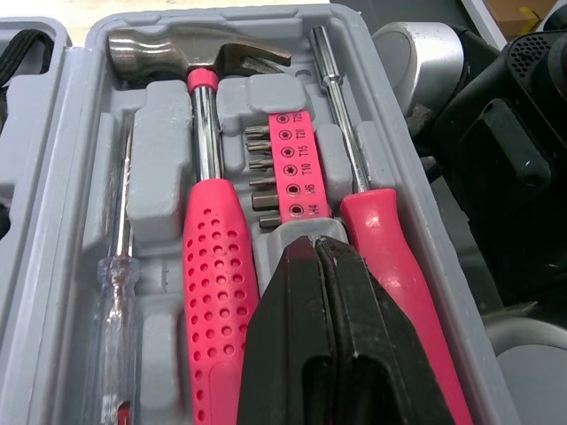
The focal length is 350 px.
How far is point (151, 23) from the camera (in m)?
0.142
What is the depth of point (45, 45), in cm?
13.5
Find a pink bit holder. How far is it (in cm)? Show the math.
Location: (292, 164)
Opposite edges: (274, 168), (320, 162)
Apparent span = √((320 − 274)² + (168 − 162)²) = 46 px
Physical span ≈ 1.5 cm
Depth = focal length × physical span ÷ apparent span = 350 × 1.5 ÷ 46 = 11.4 cm
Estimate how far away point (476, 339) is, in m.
0.096
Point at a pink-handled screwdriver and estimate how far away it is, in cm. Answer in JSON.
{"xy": [390, 258], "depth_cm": 10.4}
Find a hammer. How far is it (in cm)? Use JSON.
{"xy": [199, 56], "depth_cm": 14.0}
